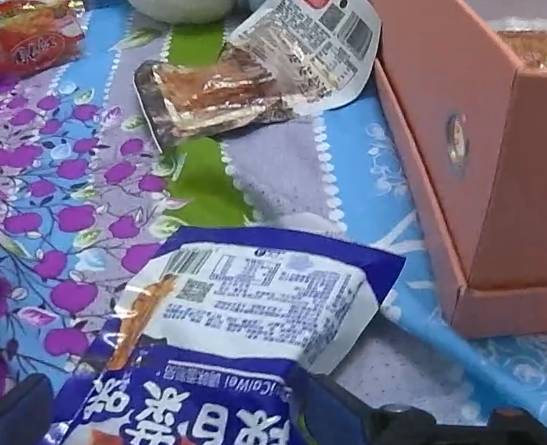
lens-to-pixel <195, 406> distance ... 0.16 meters
closest between pixel <201, 412> and pixel <163, 3> ... pixel <201, 412>
farther from lens, pixel <178, 267> or pixel <301, 166> ... pixel <301, 166>
d(pixel <195, 406>, pixel <301, 166>) ... 0.16 meters
